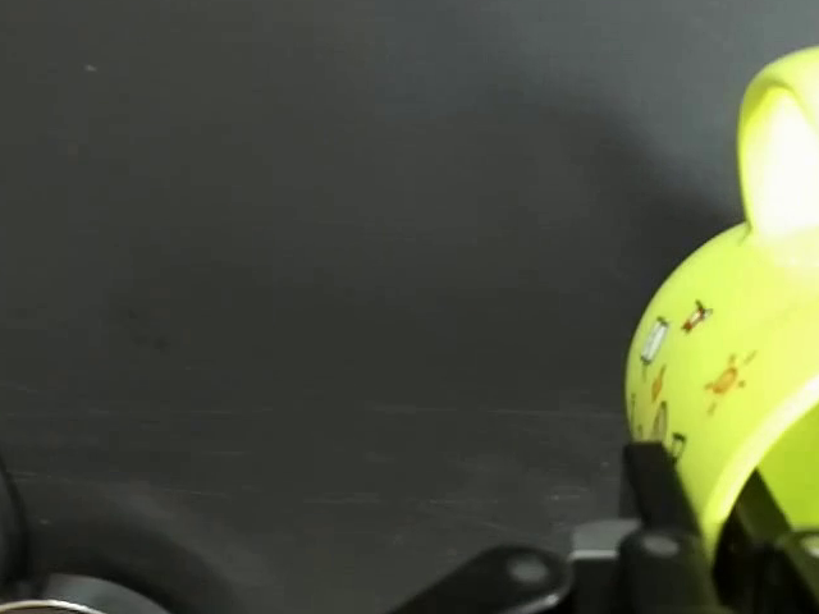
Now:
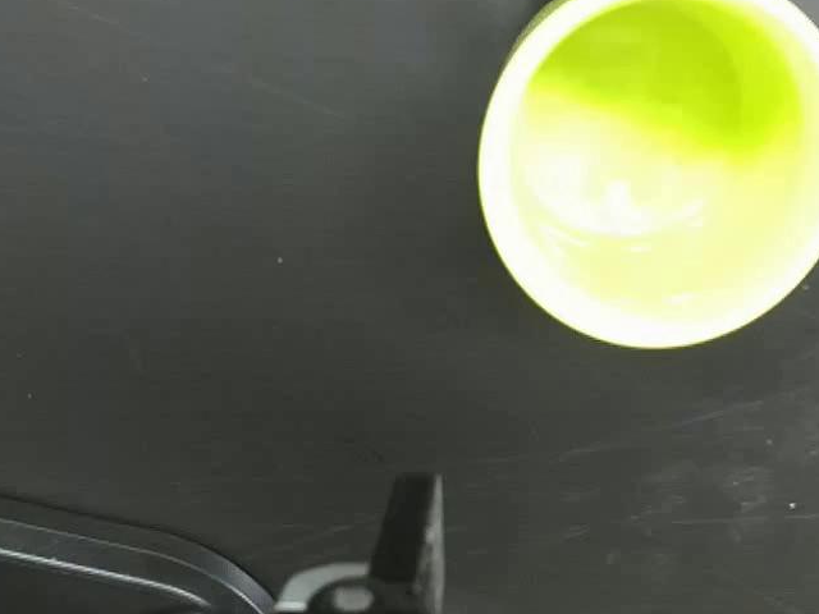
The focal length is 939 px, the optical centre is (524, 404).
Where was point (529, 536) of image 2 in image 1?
[309, 485]
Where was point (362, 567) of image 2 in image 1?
[109, 463]
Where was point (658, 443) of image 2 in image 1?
[480, 425]
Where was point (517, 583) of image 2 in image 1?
[283, 535]
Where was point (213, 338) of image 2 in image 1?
out of view
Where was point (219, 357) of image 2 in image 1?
out of view
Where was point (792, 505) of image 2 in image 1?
hidden
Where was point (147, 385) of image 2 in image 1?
out of view
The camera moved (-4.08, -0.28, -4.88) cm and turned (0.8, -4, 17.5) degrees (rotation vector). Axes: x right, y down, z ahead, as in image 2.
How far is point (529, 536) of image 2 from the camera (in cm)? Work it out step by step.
Match in image 1: (309, 485)
Lens distortion: small
Without the rotation = (309, 485) rotated by (-0.8, 4, -17.5) degrees = (411, 547)
Disparity in x = 411 − 529 = -118 px
Pixels from centre = 411 − 524 = -113 px
Depth = (focal length × move right − pixels from centre × move ahead) ÷ disparity = (939 × (-4.08) − (-113) × (-4.88)) ÷ (-118) = (-3831.12 − 551.44) ÷ (-118) = -4382.56 ÷ (-118) = 37.1 cm
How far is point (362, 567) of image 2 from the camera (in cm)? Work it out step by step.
Match in image 1: (109, 463)
Lens distortion: small
Without the rotation = (109, 463) rotated by (-0.8, 4, -17.5) degrees = (221, 584)
Disparity in x = 221 − 362 = -141 px
Pixels from centre = 221 − 524 = -303 px
Depth = (focal length × move right − pixels from centre × move ahead) ÷ disparity = (939 × (-4.08) − (-303) × (-4.88)) ÷ (-141) = (-3831.12 − 1478.64) ÷ (-141) = -5309.76 ÷ (-141) = 37.7 cm
